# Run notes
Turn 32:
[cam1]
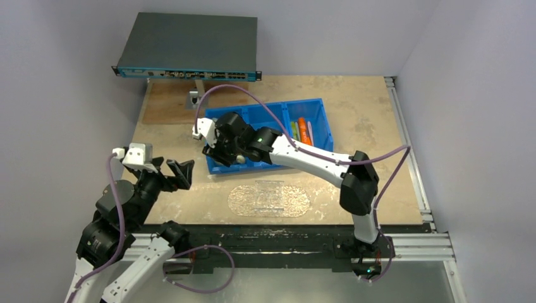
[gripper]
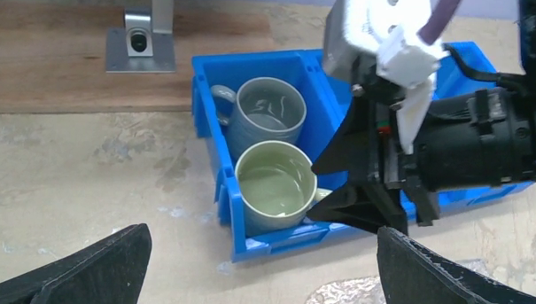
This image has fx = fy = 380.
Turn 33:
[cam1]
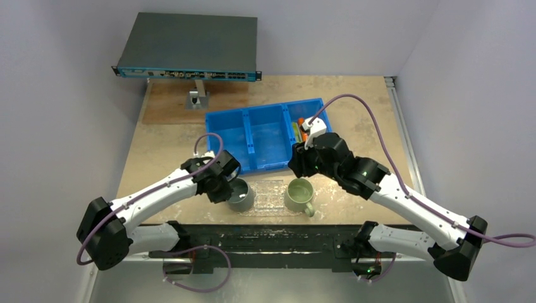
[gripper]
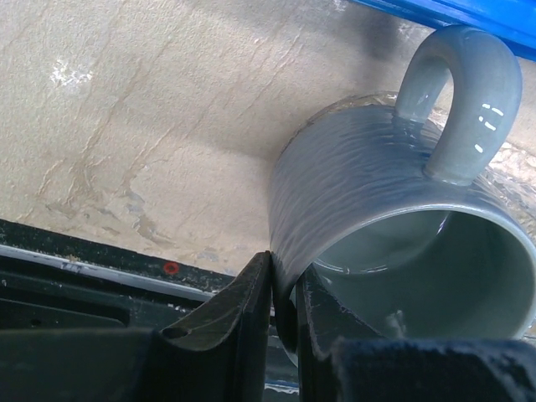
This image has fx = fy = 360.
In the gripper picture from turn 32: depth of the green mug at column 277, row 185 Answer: Around 47.6 cm
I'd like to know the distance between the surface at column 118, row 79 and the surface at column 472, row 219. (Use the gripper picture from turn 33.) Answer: Around 16.4 cm
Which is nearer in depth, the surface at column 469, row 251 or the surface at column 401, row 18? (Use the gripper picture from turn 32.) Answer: The surface at column 401, row 18
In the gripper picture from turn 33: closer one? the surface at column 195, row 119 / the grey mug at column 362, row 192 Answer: The grey mug at column 362, row 192
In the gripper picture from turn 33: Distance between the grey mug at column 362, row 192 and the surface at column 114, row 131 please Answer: Around 12.7 cm
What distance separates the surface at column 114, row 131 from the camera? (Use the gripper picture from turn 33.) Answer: Around 17.9 cm
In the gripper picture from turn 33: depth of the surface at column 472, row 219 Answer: Around 14.0 cm
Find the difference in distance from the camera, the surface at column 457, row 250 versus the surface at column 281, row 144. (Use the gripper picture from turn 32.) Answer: Around 7.8 cm
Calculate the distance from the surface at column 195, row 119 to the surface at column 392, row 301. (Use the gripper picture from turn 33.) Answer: Around 12.8 cm
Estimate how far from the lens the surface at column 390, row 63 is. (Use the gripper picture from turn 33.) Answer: Around 16.6 cm
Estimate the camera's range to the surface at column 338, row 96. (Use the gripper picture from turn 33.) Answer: Around 17.4 cm
